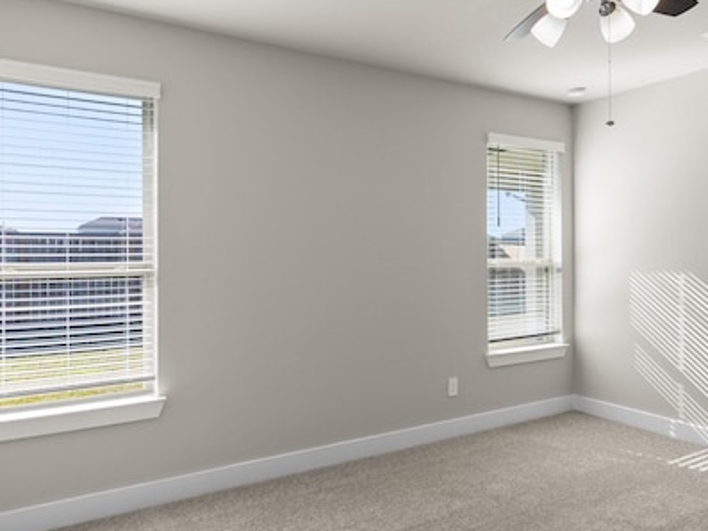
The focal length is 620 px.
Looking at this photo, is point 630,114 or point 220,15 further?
point 630,114

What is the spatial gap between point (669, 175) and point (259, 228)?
2947 mm

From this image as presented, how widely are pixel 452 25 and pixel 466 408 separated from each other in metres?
2.65

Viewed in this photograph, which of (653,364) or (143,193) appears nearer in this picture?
(143,193)

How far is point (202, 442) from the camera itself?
3.48m

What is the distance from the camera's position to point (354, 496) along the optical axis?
3410 mm

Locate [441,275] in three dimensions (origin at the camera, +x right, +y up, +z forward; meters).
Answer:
(0.63, -0.07, 4.45)

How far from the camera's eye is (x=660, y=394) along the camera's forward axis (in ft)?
14.7

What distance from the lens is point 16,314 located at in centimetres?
303

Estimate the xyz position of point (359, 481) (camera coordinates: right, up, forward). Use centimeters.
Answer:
(3, -127, 363)

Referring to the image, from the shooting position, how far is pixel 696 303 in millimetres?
4250

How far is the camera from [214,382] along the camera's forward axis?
352 centimetres

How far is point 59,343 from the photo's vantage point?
313 centimetres

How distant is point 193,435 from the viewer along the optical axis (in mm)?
3451

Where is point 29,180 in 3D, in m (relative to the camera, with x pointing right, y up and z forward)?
(-1.57, 0.41, 3.07)

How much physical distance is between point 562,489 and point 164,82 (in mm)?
3125

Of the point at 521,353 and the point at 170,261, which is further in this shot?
the point at 521,353

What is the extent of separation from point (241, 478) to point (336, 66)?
257 cm

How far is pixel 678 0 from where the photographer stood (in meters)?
2.23

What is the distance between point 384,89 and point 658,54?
174 cm

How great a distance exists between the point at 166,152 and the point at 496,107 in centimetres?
258
